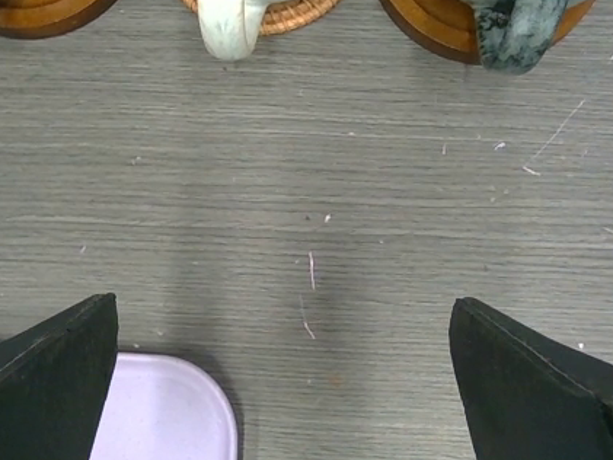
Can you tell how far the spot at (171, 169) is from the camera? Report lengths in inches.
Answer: 10.5 in
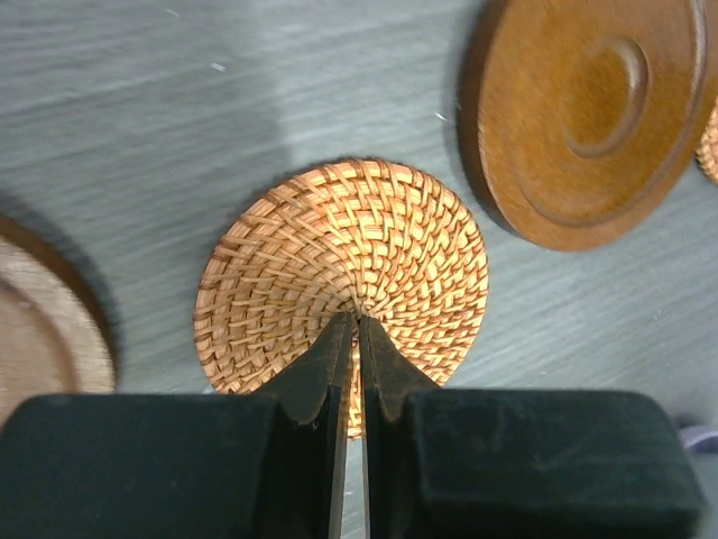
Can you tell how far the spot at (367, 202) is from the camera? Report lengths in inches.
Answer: 5.4 in
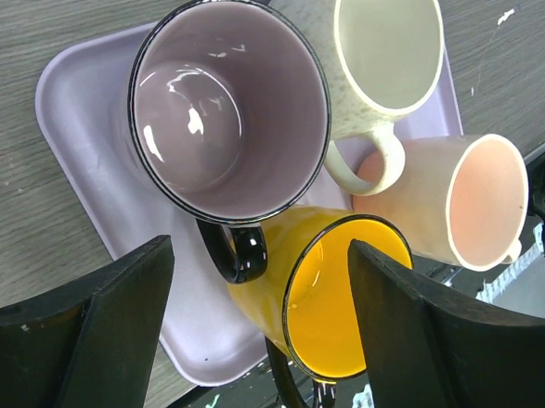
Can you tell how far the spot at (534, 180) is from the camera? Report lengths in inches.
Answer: 16.5 in
